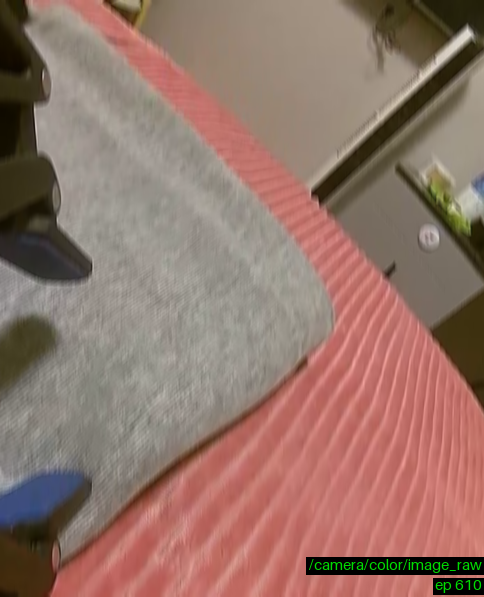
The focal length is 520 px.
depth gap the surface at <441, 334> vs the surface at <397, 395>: 112.1 centimeters
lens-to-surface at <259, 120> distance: 201.5 centimeters
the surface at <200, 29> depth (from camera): 200.0 centimeters
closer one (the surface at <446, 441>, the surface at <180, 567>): the surface at <180, 567>
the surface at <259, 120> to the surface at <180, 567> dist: 201.5 centimeters
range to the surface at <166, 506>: 18.6 centimeters
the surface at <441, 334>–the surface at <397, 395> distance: 122.3 centimeters
